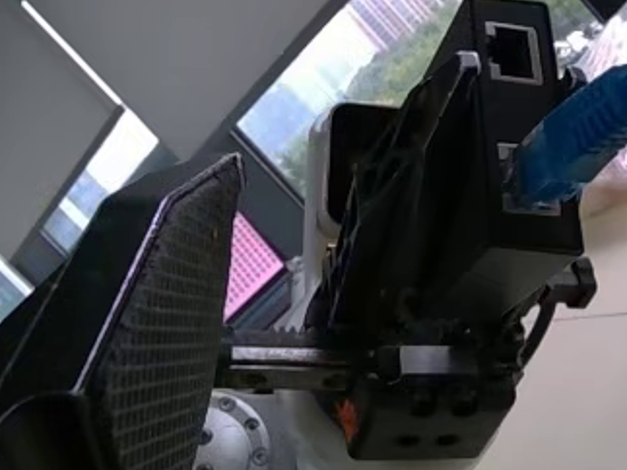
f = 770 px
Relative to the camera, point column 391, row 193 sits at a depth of 0.153 meters.
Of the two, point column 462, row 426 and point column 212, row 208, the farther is point column 462, row 426.
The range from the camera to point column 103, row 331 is 0.066 meters.
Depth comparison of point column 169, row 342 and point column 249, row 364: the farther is point column 249, row 364.
